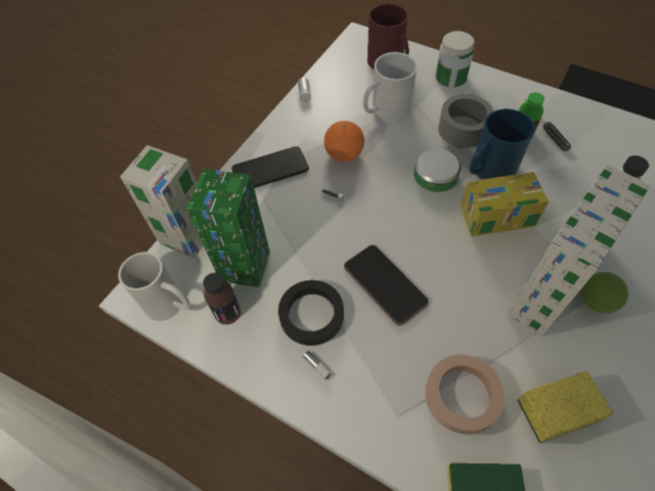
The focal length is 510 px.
What depth would a depth sensor at the camera report for the screwdriver @ x=556, y=135 in cm? -> 101.1
What distance separates the screwdriver @ x=556, y=135 from the jar @ x=454, y=58 in cm? -> 25.6
I want the one farther from the camera, the point at x=310, y=288 or the jar @ x=454, y=58. -> jar @ x=454, y=58
